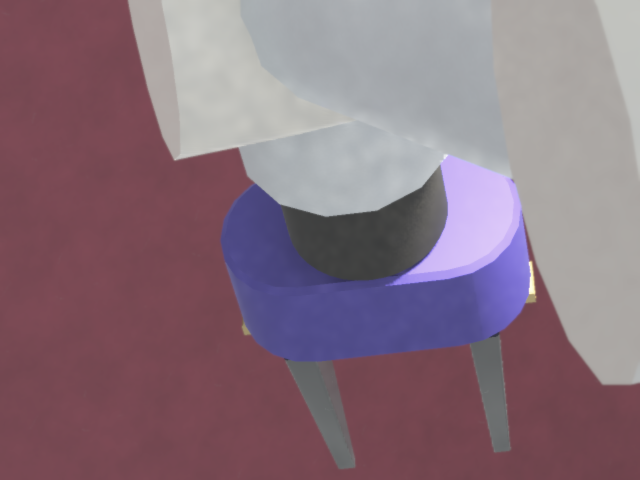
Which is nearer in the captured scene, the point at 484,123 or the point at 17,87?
the point at 484,123

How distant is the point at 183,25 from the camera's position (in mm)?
660

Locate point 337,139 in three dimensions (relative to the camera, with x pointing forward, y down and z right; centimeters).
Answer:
(71.6, -2.8, 0.5)

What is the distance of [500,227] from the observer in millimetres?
793

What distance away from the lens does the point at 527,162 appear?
1.567ft

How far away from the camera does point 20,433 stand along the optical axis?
290.1cm

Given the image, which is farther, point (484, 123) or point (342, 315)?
point (342, 315)

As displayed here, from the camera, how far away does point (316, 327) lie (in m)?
0.807

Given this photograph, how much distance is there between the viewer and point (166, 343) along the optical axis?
9.683 ft

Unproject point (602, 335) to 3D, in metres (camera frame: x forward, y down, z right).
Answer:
(0.450, 0.017, 0.050)

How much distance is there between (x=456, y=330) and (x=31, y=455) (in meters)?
2.150

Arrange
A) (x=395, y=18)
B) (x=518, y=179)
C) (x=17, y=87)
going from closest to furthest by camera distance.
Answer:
(x=518, y=179) < (x=395, y=18) < (x=17, y=87)

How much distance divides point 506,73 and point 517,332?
2.707m

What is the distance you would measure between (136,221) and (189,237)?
72 mm

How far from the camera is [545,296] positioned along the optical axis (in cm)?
317.6

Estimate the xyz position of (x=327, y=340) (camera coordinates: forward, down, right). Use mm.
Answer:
(813, 32, 2)

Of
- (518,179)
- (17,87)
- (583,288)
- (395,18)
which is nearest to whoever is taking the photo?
(583,288)

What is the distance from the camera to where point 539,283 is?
3166mm

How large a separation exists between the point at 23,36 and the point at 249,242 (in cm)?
198.4

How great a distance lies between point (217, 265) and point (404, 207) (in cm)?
219.2

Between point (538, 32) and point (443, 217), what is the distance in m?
0.341

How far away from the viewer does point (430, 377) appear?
3135mm
